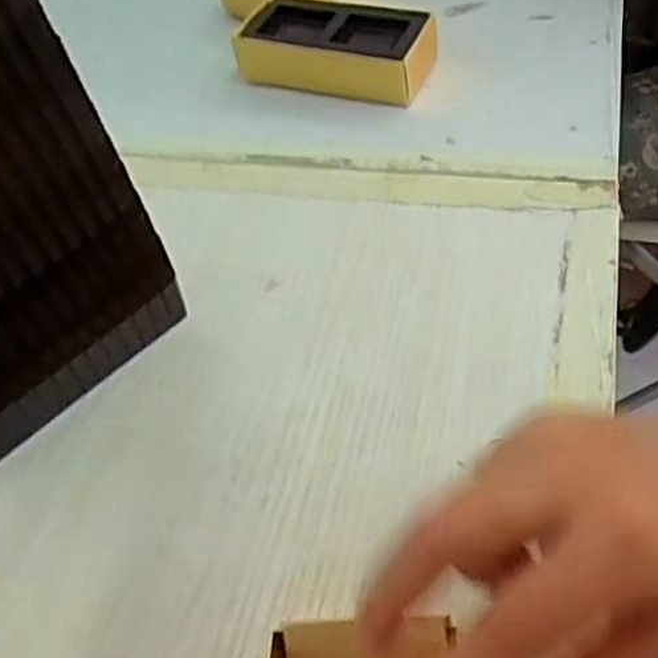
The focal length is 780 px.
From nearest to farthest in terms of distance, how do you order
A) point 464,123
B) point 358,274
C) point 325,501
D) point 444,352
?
point 325,501, point 444,352, point 358,274, point 464,123

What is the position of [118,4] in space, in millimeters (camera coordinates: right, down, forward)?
(-157, -244, 592)

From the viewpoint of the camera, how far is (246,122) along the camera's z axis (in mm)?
473

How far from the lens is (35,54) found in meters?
0.265

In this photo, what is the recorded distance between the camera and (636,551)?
17.9 cm

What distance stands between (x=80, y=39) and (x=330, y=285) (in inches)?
12.53

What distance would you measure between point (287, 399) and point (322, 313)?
1.86 inches

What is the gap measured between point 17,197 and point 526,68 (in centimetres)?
31.7

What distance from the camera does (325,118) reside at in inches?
18.36

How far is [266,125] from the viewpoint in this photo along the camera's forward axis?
0.468 metres

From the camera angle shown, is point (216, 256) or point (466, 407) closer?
point (466, 407)

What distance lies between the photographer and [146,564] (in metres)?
0.307

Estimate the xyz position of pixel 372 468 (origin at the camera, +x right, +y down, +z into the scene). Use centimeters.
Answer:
(1.8, 5.5, 31.7)

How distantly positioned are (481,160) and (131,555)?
25.9 cm

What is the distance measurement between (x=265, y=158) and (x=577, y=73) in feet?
0.647

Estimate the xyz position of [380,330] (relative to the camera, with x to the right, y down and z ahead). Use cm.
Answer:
(2.4, 0.0, 35.8)

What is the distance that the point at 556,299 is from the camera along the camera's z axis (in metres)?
0.351

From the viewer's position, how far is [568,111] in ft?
1.420

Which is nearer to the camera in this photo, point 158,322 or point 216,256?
point 158,322

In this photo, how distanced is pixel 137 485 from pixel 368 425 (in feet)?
0.313

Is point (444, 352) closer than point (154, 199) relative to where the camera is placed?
Yes

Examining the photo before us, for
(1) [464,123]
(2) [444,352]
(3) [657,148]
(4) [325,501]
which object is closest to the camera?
(4) [325,501]

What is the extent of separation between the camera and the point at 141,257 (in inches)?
13.46
